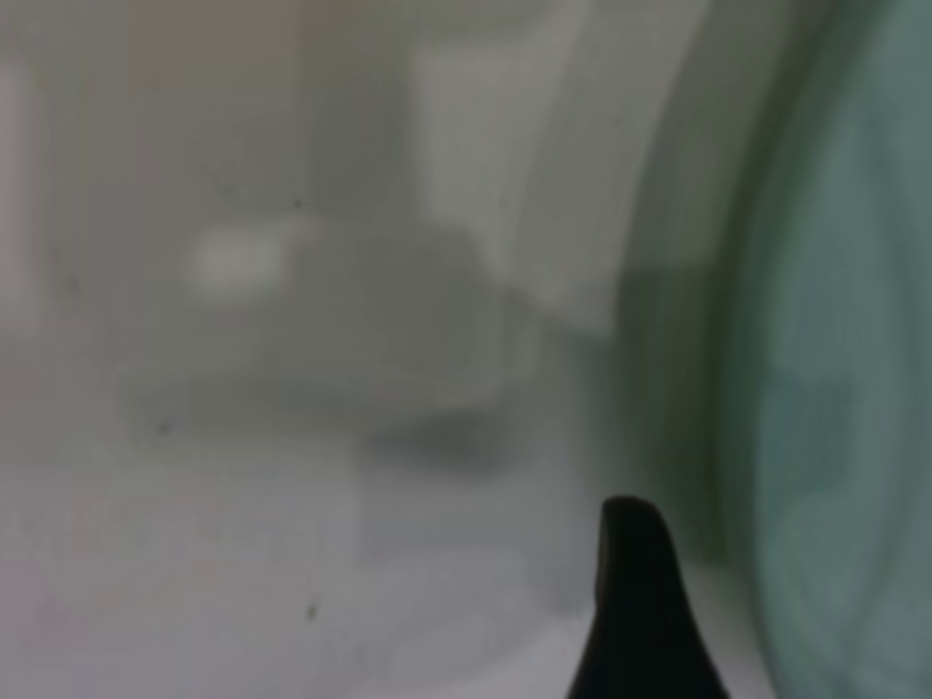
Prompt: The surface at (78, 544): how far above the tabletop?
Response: 0.0 cm

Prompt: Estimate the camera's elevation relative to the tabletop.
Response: 12.7 cm

